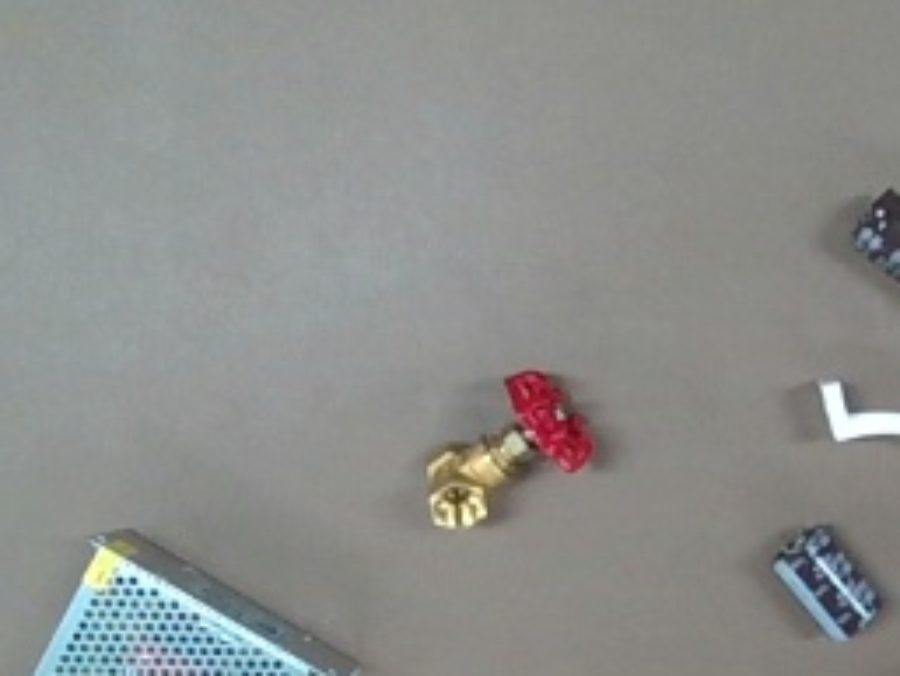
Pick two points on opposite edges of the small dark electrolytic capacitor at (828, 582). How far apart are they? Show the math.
Actual size ≈ 5.2 cm
Endpoints: (793, 539), (866, 629)
Size in the image = √((866 - 793)² + (629 - 539)²) = 116 px
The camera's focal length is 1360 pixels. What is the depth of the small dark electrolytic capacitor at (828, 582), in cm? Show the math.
Distance from the camera = focal length · actual size / size in the image = 1360 · 5.2 / 116 = 61.0 cm
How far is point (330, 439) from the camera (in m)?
0.631
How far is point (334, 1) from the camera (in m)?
0.602
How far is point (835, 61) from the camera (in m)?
0.600
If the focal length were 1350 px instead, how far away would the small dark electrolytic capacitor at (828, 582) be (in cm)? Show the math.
Distance from the camera = focal length · actual size / size in the image = 1350 · 5.2 / 116 = 60.5 cm
